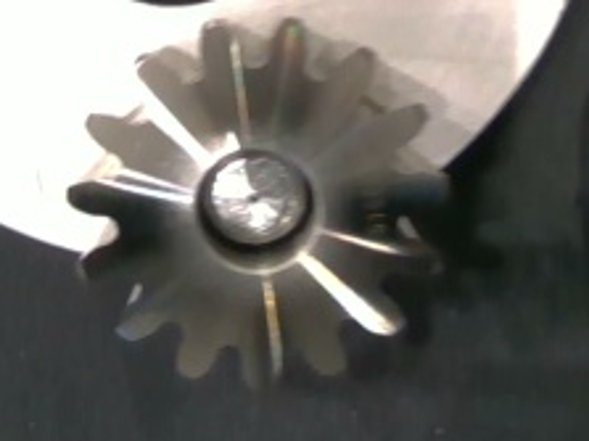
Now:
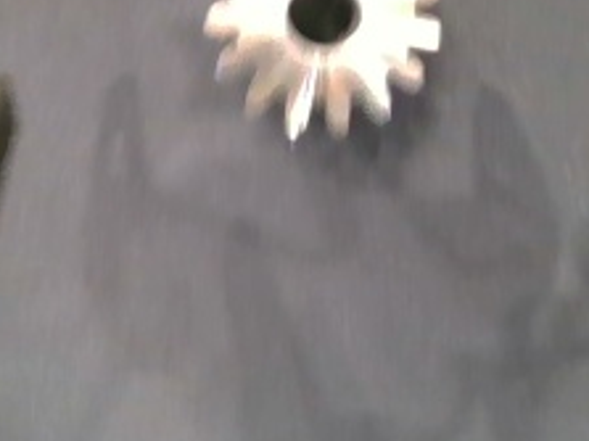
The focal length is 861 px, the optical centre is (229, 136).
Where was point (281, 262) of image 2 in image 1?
out of view
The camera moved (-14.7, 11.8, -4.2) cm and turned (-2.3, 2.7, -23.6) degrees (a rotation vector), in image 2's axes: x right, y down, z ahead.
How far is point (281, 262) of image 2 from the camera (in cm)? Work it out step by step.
Same point in image 1: out of view, so can't triangulate
Estimated depth ≈ 22.4 cm
